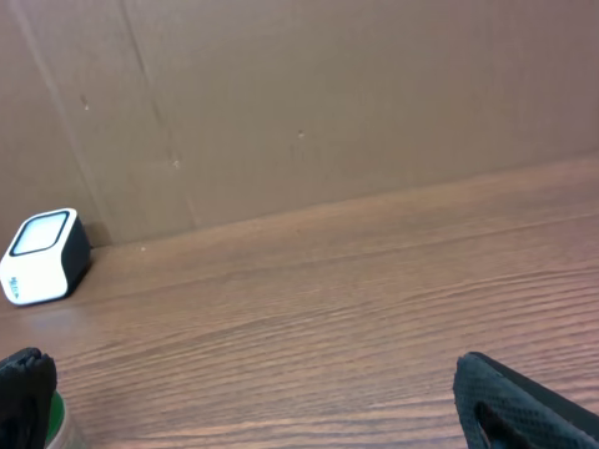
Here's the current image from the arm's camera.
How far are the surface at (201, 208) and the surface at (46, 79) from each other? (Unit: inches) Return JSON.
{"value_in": 11.3}

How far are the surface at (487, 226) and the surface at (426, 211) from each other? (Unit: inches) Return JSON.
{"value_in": 3.3}

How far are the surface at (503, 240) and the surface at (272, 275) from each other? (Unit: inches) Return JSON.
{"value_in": 10.3}

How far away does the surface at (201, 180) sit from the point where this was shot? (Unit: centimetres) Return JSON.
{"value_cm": 61.8}

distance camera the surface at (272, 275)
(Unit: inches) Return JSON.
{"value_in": 19.2}

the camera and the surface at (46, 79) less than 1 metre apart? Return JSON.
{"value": true}

